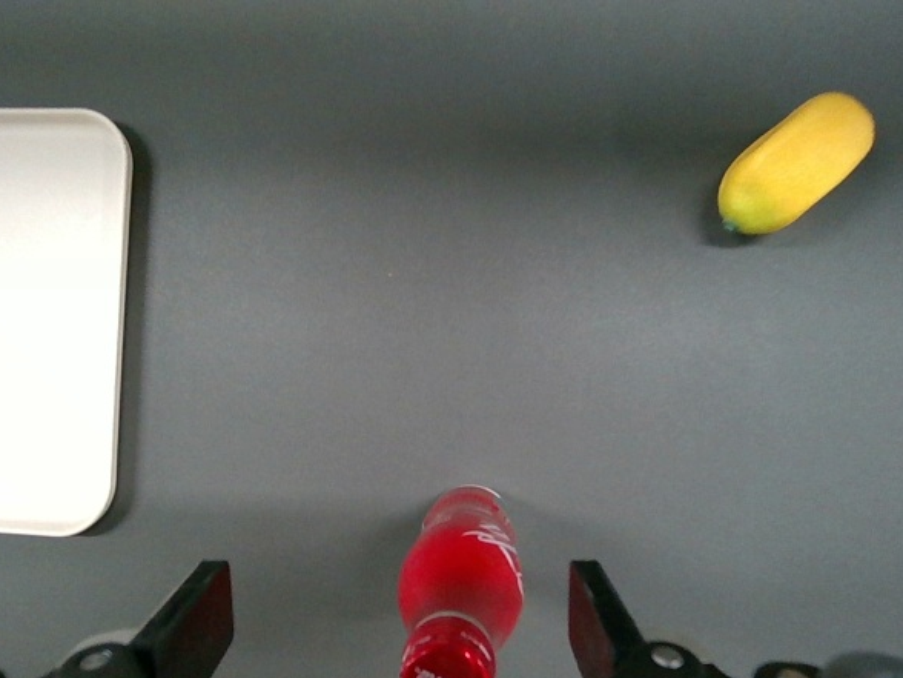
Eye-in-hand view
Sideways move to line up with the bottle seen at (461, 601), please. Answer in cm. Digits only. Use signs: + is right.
2.0
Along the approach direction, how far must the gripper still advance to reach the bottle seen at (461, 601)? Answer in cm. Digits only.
4.2
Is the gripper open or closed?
The gripper is open, with its two fingers spread wide apart.
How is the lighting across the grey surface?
Uneven, darker toward the top
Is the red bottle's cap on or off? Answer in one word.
On
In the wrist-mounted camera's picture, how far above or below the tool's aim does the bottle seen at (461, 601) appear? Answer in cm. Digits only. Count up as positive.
-3.1
